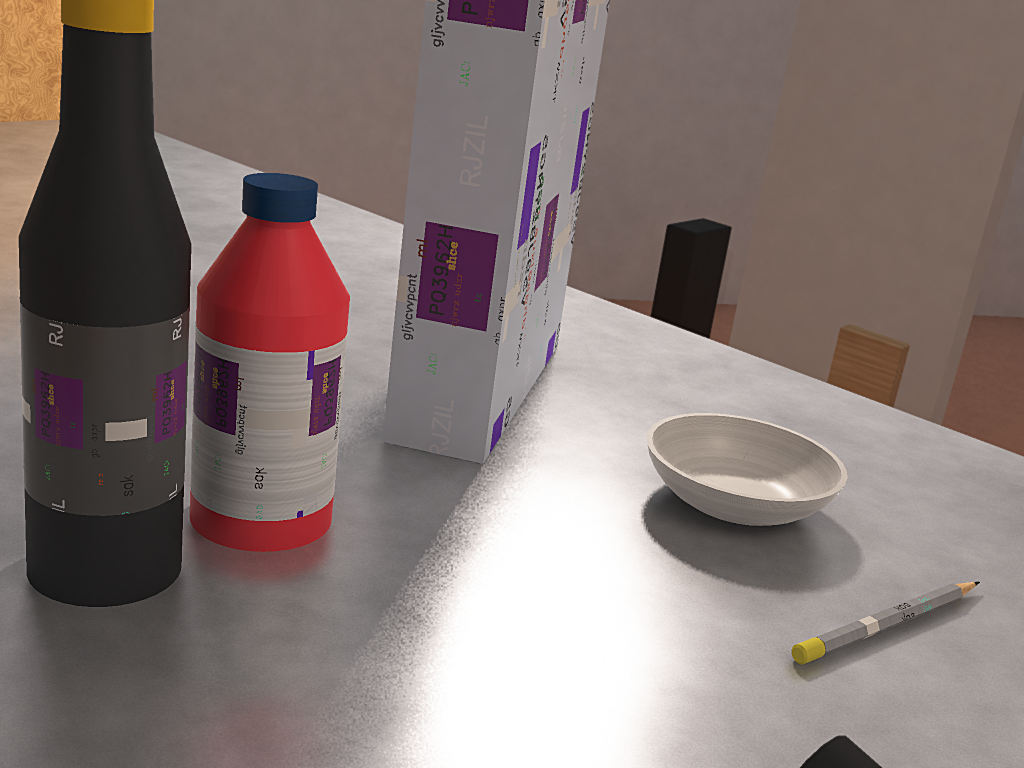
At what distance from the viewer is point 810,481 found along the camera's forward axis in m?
0.624

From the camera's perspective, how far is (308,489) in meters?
0.514

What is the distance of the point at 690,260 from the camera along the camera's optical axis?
3.419 m

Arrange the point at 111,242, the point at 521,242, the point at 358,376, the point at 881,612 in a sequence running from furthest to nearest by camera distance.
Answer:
the point at 358,376 > the point at 521,242 > the point at 881,612 > the point at 111,242

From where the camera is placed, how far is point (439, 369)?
610 mm

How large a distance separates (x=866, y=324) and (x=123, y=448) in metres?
2.361

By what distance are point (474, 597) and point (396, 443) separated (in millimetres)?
147

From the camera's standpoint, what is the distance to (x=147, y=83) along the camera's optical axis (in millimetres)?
414

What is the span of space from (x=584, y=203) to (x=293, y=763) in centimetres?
352.0

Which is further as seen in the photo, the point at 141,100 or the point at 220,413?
the point at 220,413

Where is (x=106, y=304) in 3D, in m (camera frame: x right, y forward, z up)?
(-0.141, 0.417, 0.028)

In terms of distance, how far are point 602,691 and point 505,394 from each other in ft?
0.739

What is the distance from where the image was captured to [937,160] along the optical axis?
2.437m

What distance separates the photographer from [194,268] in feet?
2.838

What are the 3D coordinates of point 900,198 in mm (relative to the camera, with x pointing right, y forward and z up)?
(814, 2504, 389)

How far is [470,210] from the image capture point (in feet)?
1.895

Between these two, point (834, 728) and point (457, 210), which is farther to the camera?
point (457, 210)
